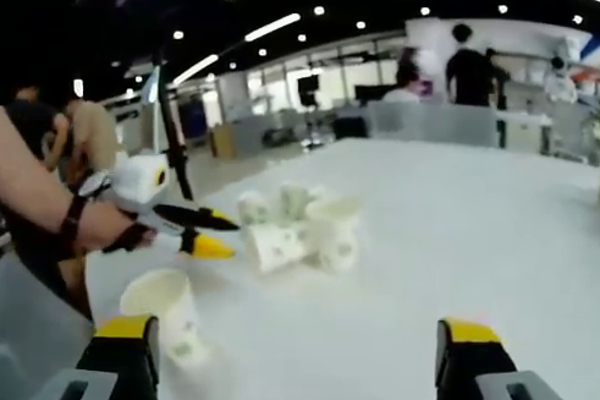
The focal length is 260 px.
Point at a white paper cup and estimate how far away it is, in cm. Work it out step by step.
Location: (253, 206)
Edge pixels: (239, 210), (269, 206)
Span in the image = √((269 - 239)² + (210 - 206)²) = 30 px
True span ≈ 5.1 cm
Distance = focal length × true span / span in the image = 260 × 5.1 / 30 = 44.2 cm
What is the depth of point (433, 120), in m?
1.006
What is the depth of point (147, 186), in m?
0.297
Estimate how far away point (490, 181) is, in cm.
52.7
